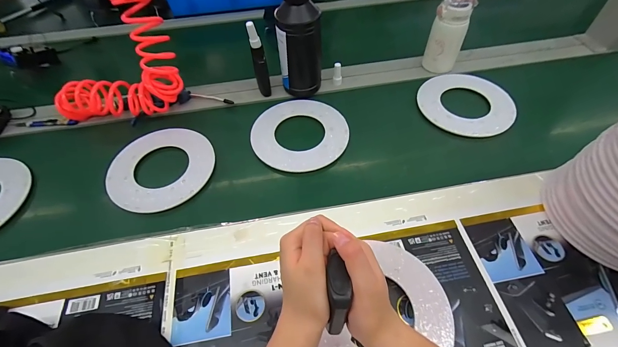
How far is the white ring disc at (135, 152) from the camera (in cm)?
57.0
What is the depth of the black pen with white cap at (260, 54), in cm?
63.6
